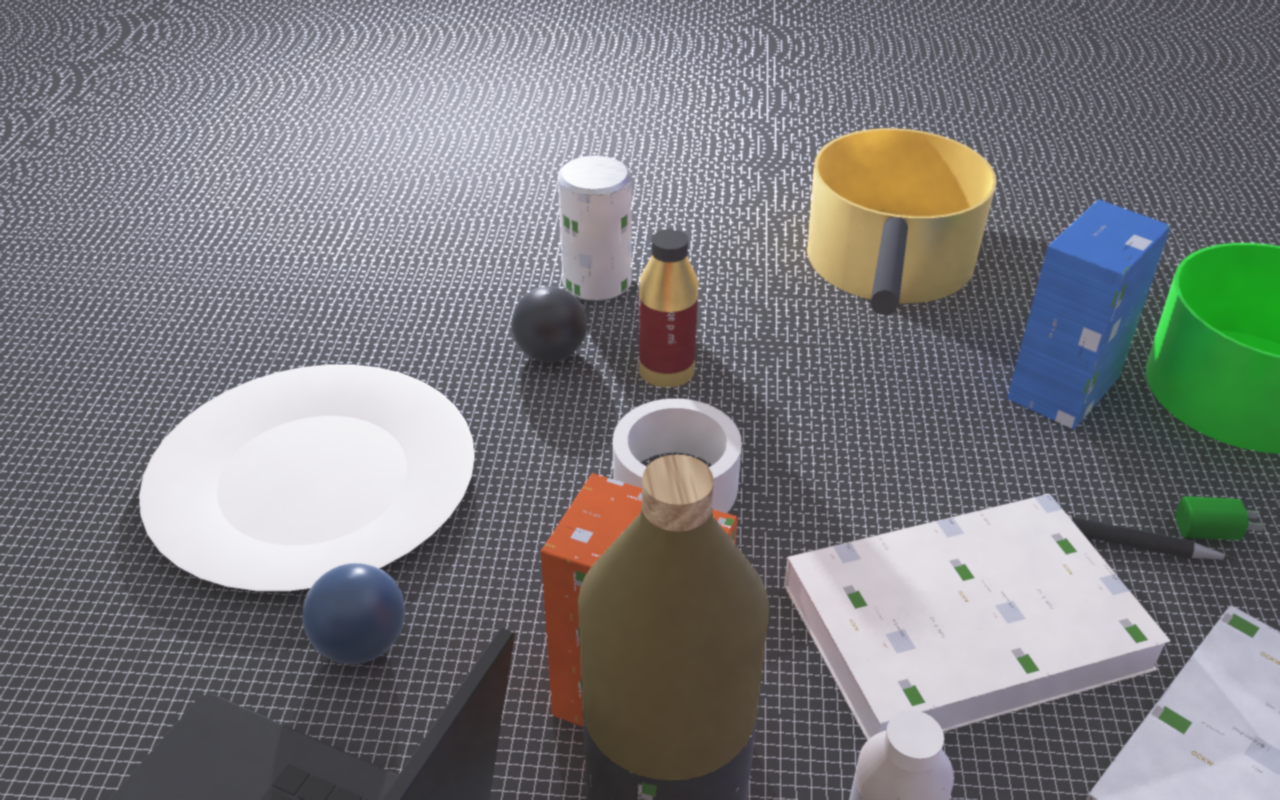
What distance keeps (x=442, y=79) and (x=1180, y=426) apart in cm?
95.3

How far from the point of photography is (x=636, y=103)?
1.444m

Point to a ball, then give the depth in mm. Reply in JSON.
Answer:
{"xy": [353, 613], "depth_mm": 767}

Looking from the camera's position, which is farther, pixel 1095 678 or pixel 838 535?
pixel 838 535

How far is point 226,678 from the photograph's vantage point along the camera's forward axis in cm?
79.9

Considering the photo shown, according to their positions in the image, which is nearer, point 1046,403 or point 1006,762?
point 1006,762

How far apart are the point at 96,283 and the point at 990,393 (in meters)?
0.839

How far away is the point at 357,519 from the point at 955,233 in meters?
0.586

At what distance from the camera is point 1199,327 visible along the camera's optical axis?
0.955 m

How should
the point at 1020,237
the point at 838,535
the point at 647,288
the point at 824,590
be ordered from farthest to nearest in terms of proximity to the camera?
the point at 1020,237 → the point at 647,288 → the point at 838,535 → the point at 824,590

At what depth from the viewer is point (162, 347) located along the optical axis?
1.073 metres

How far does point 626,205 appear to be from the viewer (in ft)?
3.534

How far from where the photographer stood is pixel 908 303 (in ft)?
3.711

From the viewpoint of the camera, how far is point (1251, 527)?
0.893 metres

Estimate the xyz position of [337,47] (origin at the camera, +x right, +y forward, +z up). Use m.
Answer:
(-0.395, 1.562, 0.460)

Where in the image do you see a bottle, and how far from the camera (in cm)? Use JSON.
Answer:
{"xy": [671, 649], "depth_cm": 51.5}

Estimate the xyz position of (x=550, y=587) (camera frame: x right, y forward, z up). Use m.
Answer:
(-0.052, 0.693, -0.109)

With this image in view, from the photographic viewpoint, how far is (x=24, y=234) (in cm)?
121.4

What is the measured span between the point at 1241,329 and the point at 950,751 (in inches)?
22.11
